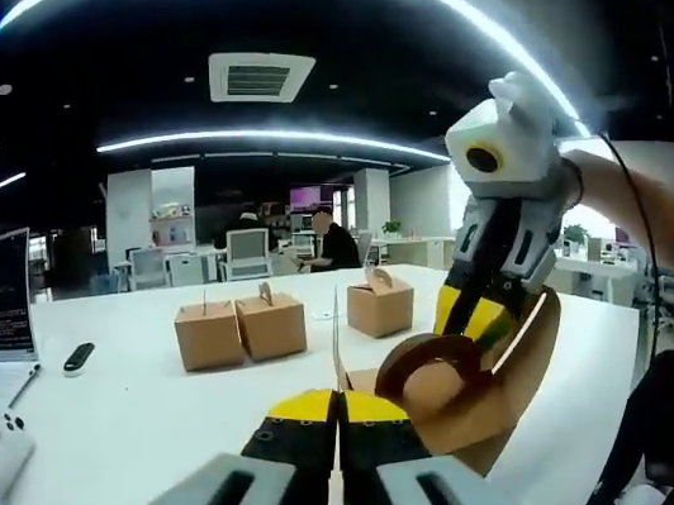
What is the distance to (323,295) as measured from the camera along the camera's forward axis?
0.808 m

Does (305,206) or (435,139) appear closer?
(305,206)

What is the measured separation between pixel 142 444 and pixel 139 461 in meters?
0.026

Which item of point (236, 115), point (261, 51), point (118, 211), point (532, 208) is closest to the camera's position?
point (532, 208)

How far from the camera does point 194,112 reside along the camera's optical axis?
2.575m

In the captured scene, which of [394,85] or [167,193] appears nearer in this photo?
[394,85]

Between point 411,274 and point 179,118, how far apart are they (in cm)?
327.2

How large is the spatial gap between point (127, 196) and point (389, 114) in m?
4.804

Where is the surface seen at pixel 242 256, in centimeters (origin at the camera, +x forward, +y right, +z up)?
(263.0, -96.4, -3.2)

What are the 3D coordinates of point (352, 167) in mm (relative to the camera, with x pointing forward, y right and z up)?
(6007, 372, 1969)

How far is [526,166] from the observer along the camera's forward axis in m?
0.133

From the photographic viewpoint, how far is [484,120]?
138 millimetres

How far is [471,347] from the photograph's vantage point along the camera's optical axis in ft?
0.475

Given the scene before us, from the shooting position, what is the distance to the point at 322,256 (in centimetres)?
261.4

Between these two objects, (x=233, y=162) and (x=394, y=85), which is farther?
(x=233, y=162)

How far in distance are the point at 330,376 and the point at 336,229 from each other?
2.352 metres

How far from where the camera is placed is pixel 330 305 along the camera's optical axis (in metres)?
0.696

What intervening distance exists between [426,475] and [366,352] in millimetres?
381

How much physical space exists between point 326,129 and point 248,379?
4058 mm

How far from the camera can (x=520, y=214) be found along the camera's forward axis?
165mm

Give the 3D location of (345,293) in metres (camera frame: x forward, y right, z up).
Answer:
(0.830, 0.026, -0.126)

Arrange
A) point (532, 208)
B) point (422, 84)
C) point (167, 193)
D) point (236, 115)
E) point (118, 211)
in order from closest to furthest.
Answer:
point (532, 208) < point (422, 84) < point (236, 115) < point (167, 193) < point (118, 211)

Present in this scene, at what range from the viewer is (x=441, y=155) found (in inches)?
193.61
